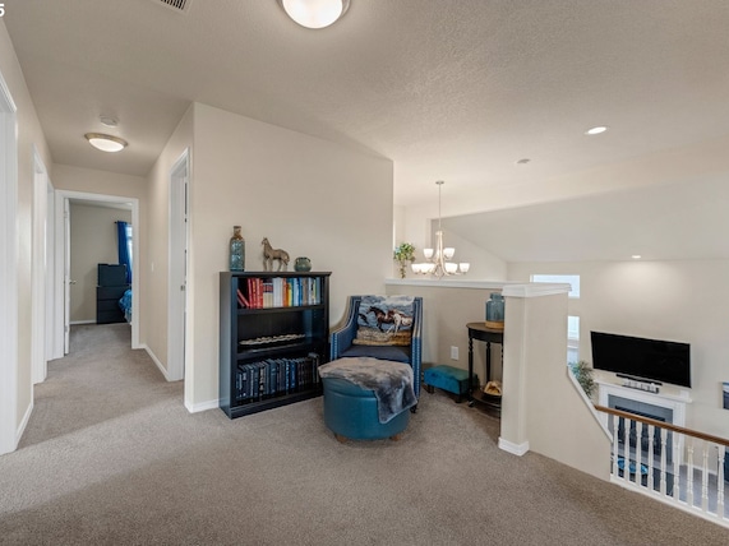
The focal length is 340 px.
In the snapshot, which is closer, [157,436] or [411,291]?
[157,436]

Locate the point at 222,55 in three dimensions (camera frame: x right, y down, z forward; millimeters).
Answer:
(-892, -1365, 2127)

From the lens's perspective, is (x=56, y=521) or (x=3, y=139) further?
(x=3, y=139)

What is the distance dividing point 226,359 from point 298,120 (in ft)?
7.03

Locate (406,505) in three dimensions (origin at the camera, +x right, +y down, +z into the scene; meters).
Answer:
(0.21, 1.15, 1.71)

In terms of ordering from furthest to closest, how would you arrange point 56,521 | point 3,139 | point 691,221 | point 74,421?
point 691,221, point 74,421, point 3,139, point 56,521

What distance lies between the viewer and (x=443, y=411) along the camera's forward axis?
2.87 m

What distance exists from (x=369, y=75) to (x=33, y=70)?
2.31 meters

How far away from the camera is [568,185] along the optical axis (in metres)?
4.85

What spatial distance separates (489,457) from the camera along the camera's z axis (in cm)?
218

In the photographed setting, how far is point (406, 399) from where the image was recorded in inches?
92.3

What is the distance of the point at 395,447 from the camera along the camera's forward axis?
226cm

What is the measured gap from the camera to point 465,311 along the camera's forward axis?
3.38 m

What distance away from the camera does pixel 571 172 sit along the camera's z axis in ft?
15.6

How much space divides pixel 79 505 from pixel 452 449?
205 centimetres

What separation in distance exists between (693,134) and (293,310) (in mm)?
4240

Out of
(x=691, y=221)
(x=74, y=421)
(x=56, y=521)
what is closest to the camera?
(x=56, y=521)

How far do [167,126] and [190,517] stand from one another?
10.4ft

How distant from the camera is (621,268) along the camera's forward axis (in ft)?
21.6

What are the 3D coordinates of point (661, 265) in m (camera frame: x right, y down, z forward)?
(5.23, -0.12, 6.20)

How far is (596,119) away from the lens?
10.1 feet

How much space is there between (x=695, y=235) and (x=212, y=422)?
674cm

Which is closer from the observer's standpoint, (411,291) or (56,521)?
(56,521)
